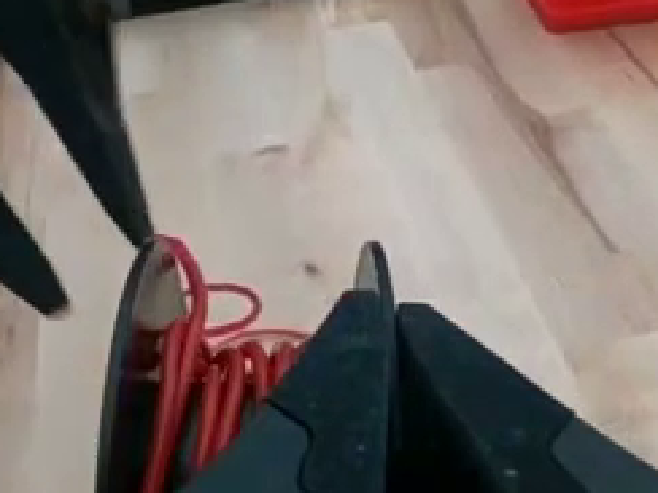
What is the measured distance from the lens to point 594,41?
0.539m

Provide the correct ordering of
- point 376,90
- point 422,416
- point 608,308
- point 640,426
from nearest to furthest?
1. point 422,416
2. point 640,426
3. point 608,308
4. point 376,90

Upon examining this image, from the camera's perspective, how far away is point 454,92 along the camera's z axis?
510 mm

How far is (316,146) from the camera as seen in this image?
483 millimetres

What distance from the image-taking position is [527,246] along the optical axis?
41.9cm

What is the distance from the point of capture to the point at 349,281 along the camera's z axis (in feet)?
1.344

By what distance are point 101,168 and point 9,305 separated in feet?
0.663

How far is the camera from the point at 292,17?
583 mm

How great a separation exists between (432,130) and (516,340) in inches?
5.97

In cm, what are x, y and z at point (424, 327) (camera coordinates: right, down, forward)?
(1.0, 0.9, 9.5)

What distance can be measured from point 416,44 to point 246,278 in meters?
0.220

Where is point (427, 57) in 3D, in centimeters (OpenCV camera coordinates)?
(6.1, -11.8, 53.8)

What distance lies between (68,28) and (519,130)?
30.0 centimetres

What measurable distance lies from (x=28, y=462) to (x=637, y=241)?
0.945ft

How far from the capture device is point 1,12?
0.218 meters

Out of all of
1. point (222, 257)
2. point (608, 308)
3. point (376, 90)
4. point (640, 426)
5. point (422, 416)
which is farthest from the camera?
point (376, 90)

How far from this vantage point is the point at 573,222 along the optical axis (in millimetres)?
428

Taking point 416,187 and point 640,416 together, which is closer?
point 640,416

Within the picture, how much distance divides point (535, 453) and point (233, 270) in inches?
14.10

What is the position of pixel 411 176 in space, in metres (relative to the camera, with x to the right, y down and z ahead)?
(0.043, -0.037, 0.460)

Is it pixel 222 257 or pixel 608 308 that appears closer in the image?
pixel 608 308

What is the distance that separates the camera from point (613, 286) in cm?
39.7

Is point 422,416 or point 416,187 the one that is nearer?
point 422,416
